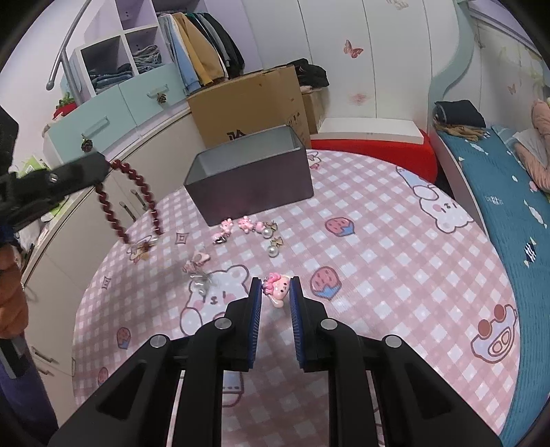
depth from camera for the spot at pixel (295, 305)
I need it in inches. 3.7
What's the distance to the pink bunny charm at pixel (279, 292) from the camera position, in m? 0.128
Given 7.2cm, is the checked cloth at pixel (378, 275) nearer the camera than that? No
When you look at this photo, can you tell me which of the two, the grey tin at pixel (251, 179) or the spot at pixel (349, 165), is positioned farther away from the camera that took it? spot at pixel (349, 165)
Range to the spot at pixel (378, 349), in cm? 6.3
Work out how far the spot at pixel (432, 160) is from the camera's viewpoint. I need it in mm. 923
